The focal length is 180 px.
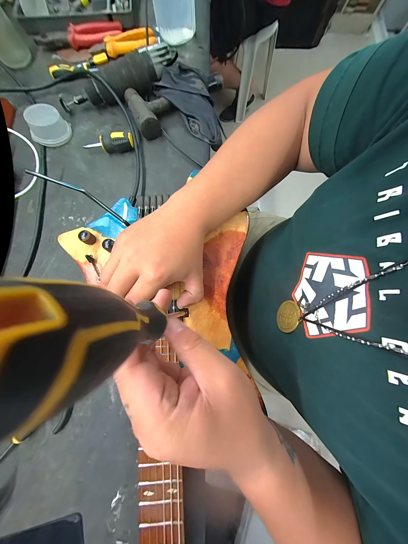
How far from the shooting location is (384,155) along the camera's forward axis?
0.557ft

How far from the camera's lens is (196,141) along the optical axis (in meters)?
0.382

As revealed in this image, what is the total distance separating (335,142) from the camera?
0.762ft

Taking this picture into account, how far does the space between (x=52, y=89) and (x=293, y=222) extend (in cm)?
59.8

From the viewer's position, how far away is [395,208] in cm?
15.4

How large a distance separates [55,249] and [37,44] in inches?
20.96

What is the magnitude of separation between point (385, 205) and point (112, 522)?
49.3cm

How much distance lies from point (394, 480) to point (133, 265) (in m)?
0.280

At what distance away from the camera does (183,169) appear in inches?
14.59

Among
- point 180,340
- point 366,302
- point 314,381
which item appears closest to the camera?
point 180,340

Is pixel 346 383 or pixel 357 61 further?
pixel 357 61

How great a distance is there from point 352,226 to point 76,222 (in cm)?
42.5

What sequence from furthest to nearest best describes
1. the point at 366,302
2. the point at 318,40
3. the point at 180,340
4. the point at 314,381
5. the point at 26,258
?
the point at 318,40 > the point at 26,258 > the point at 314,381 > the point at 366,302 > the point at 180,340

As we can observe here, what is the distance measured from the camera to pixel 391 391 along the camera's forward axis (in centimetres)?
13.6

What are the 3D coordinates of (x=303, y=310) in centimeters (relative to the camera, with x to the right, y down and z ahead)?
(12.6, 4.8, 23.3)

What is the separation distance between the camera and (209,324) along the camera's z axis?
0.868 feet

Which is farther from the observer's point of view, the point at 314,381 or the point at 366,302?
the point at 314,381

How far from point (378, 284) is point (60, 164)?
0.539 metres

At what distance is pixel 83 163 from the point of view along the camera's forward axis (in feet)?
1.215

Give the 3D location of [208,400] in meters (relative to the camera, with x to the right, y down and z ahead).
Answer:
(0.003, 0.085, 0.121)

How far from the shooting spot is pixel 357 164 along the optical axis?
0.189m

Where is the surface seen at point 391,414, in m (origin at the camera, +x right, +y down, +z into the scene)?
(0.138, 0.104, 0.135)

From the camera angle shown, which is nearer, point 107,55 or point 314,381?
point 314,381
